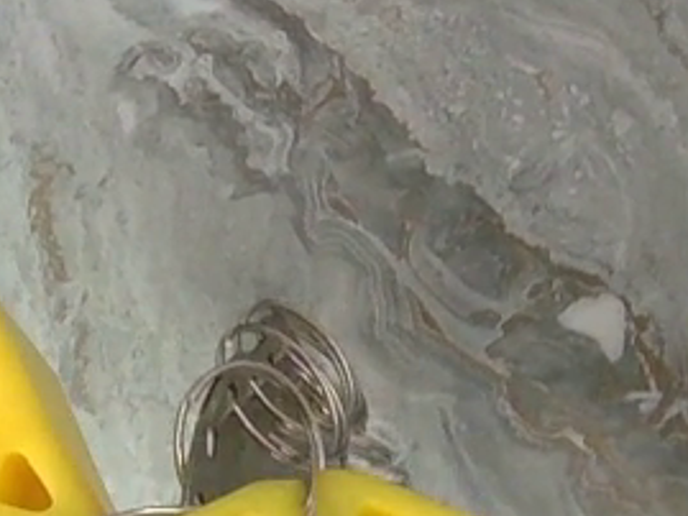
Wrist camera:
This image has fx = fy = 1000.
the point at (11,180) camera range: 0.391 metres
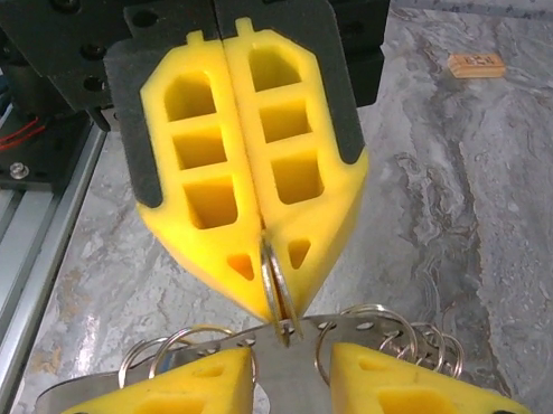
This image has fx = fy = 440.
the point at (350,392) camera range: 0.070 metres
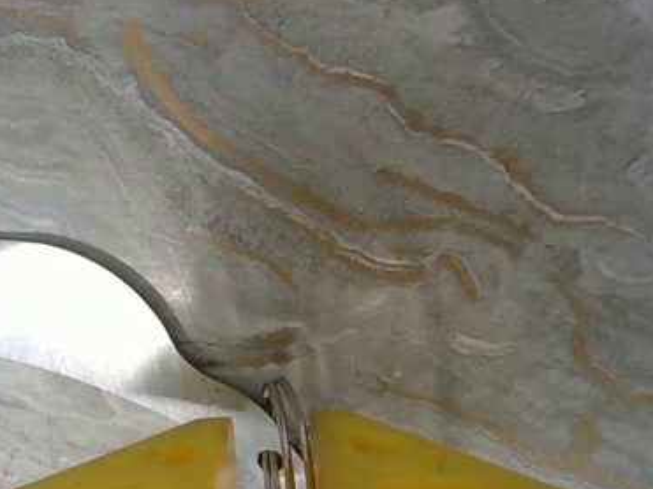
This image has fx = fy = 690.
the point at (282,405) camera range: 0.106 metres
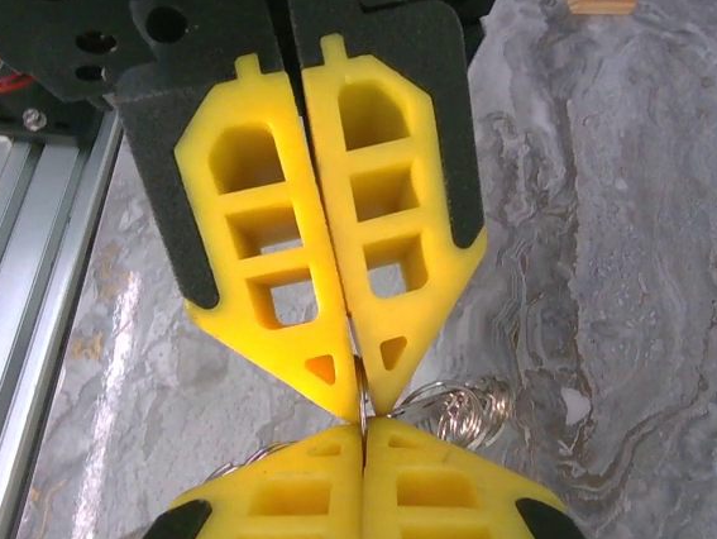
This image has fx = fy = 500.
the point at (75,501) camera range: 0.238 metres
